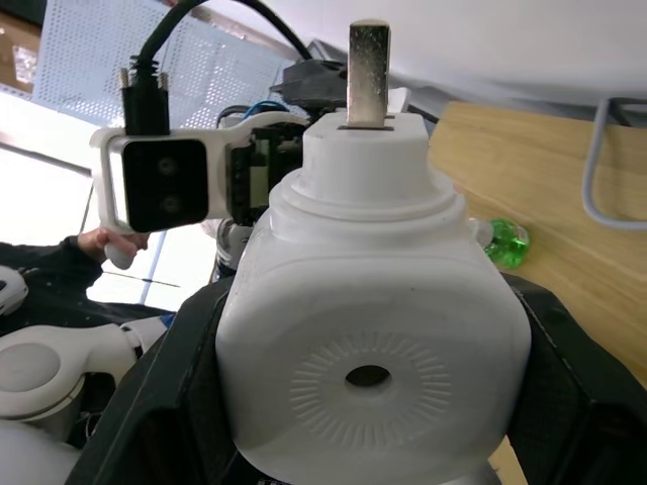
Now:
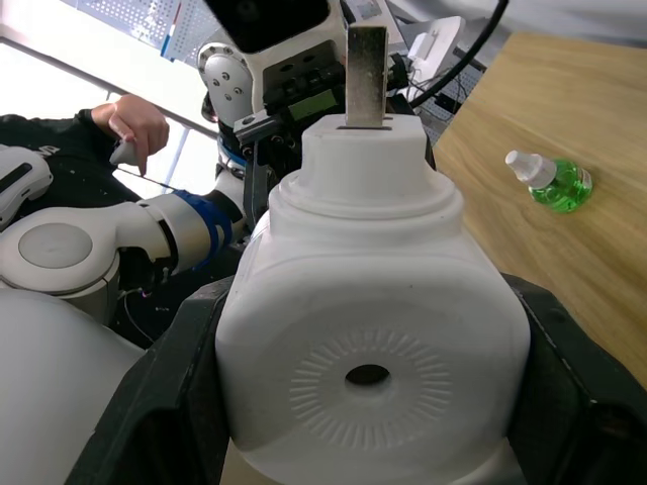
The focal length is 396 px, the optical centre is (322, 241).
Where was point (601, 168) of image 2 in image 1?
[534, 224]
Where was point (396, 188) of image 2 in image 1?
moved
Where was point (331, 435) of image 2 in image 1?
moved
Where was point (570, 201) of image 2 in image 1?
[513, 257]
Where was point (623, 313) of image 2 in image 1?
hidden
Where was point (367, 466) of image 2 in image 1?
moved
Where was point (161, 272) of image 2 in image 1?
hidden
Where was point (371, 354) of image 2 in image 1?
on the gripper
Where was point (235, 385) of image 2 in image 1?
on the gripper
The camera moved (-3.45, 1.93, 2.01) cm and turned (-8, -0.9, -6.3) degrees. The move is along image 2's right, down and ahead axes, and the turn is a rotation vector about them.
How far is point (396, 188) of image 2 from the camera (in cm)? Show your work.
Match in image 1: it moved, so can't triangulate
Estimated depth ≈ 6.6 cm
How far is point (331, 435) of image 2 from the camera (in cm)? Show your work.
Match in image 1: it moved, so can't triangulate
Estimated depth ≈ 7.7 cm
